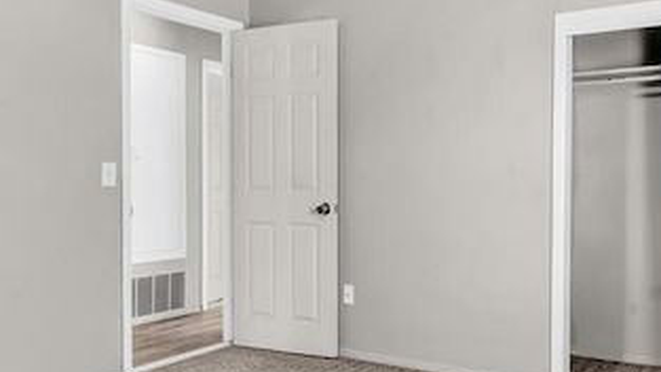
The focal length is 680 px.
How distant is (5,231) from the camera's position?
337 centimetres

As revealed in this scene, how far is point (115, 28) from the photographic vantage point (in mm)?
3843

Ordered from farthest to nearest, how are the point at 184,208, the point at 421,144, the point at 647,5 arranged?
the point at 184,208 > the point at 421,144 > the point at 647,5

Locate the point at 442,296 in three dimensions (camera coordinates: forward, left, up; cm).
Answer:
(382, -64, -63)

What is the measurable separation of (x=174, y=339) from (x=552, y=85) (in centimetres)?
307

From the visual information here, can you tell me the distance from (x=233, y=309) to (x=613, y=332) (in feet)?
8.01

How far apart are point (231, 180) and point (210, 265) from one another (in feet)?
5.24

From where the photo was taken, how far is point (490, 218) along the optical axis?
143 inches

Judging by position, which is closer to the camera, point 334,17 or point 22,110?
point 22,110

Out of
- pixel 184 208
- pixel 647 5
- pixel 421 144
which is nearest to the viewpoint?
pixel 647 5

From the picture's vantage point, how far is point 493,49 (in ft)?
11.9

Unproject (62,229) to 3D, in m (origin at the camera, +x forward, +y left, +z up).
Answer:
(3.60, 1.31, -0.22)

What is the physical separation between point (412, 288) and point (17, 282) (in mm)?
1998

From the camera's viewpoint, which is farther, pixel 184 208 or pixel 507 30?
pixel 184 208

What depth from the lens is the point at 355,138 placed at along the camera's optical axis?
4.19 meters

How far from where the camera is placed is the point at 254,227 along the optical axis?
4.54 metres

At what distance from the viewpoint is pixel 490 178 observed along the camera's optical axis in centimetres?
364

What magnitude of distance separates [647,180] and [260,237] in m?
2.44

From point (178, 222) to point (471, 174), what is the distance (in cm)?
293

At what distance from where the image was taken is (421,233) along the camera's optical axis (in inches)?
154

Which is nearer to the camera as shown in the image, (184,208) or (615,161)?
(615,161)

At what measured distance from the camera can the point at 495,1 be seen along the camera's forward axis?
3625 mm

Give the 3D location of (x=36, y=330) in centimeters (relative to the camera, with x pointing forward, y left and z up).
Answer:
(349, 139, -70)
